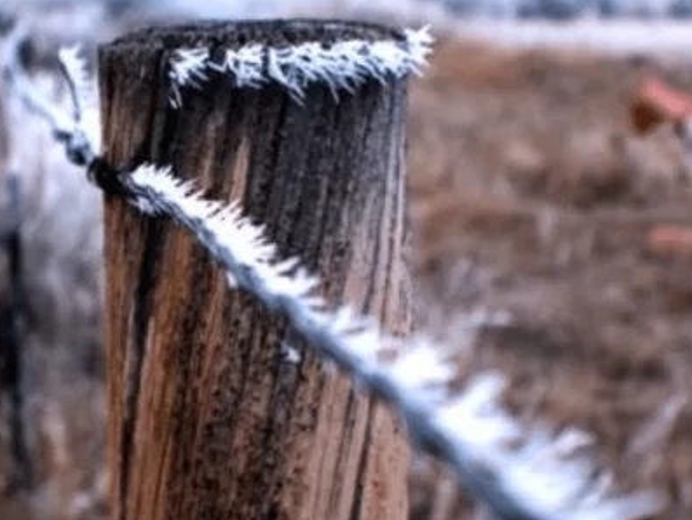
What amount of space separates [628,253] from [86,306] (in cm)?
253

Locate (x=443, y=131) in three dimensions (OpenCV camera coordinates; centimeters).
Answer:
(61, -80, 906)

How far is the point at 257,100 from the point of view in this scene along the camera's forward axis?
0.67 meters

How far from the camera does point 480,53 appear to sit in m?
14.1

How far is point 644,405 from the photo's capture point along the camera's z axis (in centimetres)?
388

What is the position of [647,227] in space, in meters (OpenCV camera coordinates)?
(1.26, -0.13, 6.12)

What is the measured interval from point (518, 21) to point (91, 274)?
19210 mm

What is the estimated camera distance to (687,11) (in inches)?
921

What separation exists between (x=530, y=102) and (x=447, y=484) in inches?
342

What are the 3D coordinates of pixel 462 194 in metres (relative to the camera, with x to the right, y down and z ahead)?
(0.53, -0.29, 6.58)

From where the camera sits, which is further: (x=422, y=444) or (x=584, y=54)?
(x=584, y=54)

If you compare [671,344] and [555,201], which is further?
[555,201]

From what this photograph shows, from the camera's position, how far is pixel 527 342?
4.55 metres

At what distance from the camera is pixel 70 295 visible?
3854 millimetres

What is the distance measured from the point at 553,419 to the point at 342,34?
10.2ft

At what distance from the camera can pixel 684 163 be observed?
690cm

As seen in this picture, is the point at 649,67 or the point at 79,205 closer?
the point at 79,205

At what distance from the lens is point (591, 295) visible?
5.01 metres

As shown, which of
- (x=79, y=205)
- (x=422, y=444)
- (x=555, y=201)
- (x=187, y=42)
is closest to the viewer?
(x=422, y=444)

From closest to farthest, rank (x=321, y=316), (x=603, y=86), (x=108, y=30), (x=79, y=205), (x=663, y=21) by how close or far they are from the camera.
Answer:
(x=321, y=316) → (x=79, y=205) → (x=108, y=30) → (x=603, y=86) → (x=663, y=21)

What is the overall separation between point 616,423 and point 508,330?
88 cm

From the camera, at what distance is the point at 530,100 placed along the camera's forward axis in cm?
1131

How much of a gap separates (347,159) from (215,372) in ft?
0.39
